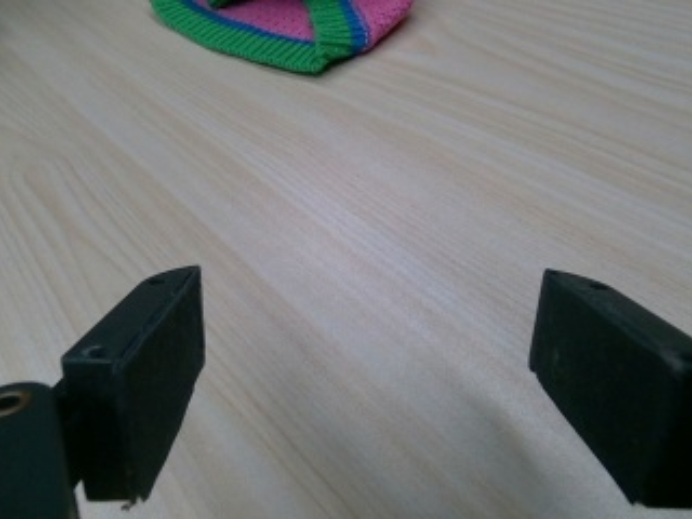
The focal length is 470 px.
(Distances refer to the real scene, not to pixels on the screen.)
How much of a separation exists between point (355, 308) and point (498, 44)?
0.146 metres

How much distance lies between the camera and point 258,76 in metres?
0.222

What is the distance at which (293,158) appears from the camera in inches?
7.29

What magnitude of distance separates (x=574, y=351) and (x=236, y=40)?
223 mm

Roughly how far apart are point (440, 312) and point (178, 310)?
82 mm

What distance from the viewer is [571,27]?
8.39 inches

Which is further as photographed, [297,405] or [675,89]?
[675,89]

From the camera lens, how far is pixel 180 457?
123 mm

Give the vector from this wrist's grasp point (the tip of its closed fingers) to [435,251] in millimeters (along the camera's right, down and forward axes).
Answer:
(26, -9, 39)

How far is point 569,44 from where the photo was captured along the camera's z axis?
20.6 cm

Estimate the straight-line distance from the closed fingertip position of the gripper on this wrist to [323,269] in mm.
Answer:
42

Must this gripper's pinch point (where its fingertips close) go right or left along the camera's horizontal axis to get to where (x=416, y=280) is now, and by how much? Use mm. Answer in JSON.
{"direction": "right", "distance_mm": 19}

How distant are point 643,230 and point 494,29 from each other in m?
0.123

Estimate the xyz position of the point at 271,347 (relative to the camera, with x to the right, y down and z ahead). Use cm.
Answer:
(-2.2, 2.6, 13.9)

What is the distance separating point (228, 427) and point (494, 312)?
0.081 metres

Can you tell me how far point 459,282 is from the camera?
144 millimetres

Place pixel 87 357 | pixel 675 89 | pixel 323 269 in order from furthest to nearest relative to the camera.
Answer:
pixel 675 89, pixel 323 269, pixel 87 357

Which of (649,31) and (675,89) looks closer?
(675,89)

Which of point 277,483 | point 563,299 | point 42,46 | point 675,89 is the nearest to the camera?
point 563,299

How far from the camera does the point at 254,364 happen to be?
136 millimetres

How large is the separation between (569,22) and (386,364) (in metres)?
0.182

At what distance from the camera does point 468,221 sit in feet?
0.515

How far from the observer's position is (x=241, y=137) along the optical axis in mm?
197

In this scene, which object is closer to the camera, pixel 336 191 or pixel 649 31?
pixel 336 191

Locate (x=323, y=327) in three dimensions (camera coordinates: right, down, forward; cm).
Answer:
(-0.7, 2.0, 14.1)

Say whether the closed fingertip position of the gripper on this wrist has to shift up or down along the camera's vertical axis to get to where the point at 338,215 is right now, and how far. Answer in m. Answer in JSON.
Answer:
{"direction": "up", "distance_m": 0.022}

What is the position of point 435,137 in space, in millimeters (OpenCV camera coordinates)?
(34, -47, 183)
